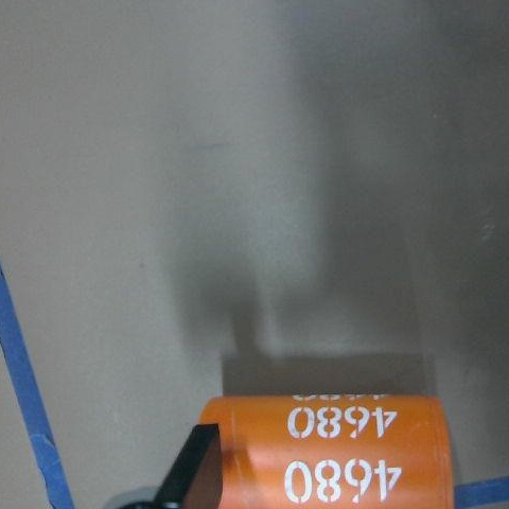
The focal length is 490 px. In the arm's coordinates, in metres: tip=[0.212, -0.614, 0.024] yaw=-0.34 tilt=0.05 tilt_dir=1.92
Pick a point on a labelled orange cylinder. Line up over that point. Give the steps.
Labelled orange cylinder: at (327, 452)
Going straight down, the gripper lands at: (366, 432)
Offset right in the image ~ -0.013 m
Offset up in the image ~ -0.002 m
Image right, in the arm's axes = (cos(yaw), sin(yaw)) = (cos(-0.34), sin(-0.34)) = (0.943, -0.333)
Image up, in the arm's axes = (-sin(yaw), cos(yaw)) = (0.333, 0.943)
Move = offset right * image right + offset up * image up = -0.013 * (0.943, -0.333) + (-0.002) * (0.333, 0.943) = (-0.013, 0.002) m
Target = tip + move = (0.212, -0.614) + (-0.013, 0.002) = (0.199, -0.612) m
Length of the move = sqrt((-0.013)**2 + 0.002**2) = 0.013 m
Already lined up (within 0.02 m)? 0.013 < 0.02, so yes
